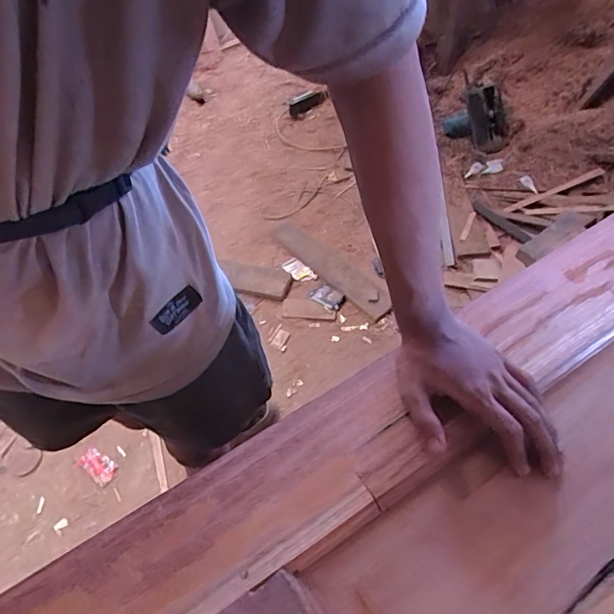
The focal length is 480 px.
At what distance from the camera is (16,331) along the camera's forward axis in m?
0.437

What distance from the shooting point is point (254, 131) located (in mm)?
2281

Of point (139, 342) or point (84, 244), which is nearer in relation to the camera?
point (84, 244)

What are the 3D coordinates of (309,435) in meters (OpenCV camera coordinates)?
(0.002, 0.114, 0.420)

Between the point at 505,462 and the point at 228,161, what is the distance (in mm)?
1964

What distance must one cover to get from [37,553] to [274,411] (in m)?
0.693

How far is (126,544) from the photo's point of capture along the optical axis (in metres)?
0.373

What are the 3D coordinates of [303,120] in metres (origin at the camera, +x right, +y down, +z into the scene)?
(-0.019, -0.908, 2.321)

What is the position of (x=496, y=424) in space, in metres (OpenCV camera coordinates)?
(0.154, 0.095, 0.387)

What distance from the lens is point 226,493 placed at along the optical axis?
0.395m

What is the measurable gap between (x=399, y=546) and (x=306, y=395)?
1042 mm

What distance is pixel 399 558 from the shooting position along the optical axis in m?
0.372

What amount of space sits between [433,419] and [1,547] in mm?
1314

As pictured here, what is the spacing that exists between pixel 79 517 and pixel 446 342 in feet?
3.946

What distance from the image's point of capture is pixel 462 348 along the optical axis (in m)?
0.426

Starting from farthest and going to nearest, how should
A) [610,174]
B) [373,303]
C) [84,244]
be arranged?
[610,174] > [373,303] > [84,244]

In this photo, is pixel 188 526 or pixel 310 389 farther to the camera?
pixel 310 389

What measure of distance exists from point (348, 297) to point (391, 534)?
125.5 cm

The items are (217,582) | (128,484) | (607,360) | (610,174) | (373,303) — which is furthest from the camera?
(610,174)

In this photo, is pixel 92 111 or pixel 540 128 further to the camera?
pixel 540 128

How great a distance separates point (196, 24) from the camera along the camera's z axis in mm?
266

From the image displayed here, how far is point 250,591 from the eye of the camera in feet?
1.151

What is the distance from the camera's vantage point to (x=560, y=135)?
1.942m
